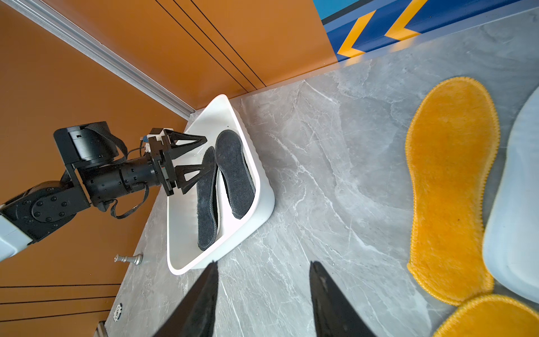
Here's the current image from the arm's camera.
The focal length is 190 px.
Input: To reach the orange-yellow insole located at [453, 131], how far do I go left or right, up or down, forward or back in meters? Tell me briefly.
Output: You'd move 0.227 m right, 0.020 m up and 0.159 m forward.
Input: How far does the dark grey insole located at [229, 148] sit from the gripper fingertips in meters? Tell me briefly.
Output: 0.393 m.
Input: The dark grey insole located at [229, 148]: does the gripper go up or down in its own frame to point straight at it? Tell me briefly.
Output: Go down.
